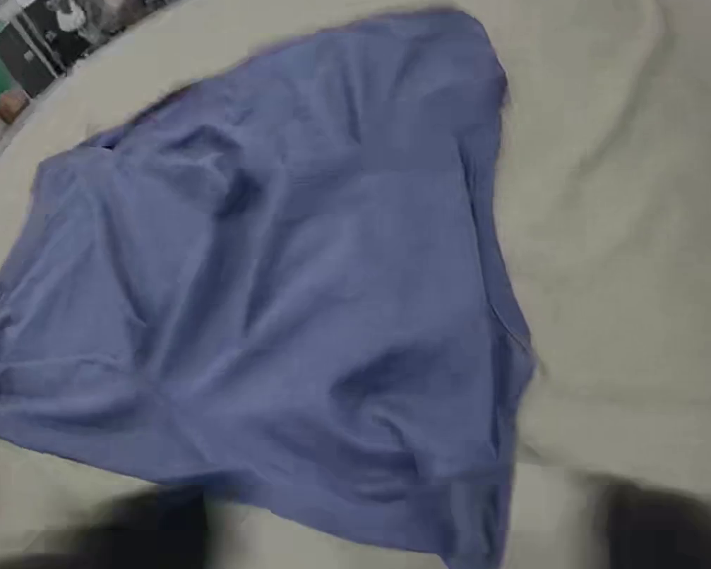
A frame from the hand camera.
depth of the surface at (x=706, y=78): 0.207 meters
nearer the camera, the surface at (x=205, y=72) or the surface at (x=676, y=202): the surface at (x=676, y=202)
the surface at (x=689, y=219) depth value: 0.166 meters
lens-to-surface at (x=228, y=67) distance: 0.455 meters
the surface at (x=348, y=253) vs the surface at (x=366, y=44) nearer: the surface at (x=348, y=253)
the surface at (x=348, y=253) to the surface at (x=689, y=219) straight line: 0.195 meters
